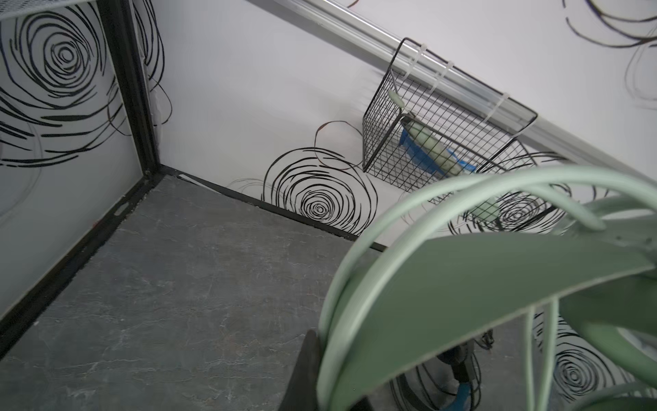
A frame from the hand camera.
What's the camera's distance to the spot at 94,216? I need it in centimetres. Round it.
Approximately 47 cm.

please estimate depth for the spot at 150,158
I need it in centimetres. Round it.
Approximately 54 cm.

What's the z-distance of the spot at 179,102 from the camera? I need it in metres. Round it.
Approximately 0.49 m.

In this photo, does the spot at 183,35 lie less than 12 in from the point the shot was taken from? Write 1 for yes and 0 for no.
0

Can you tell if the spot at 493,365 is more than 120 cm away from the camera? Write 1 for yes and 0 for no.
0

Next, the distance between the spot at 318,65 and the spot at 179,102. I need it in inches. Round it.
Approximately 12 in.

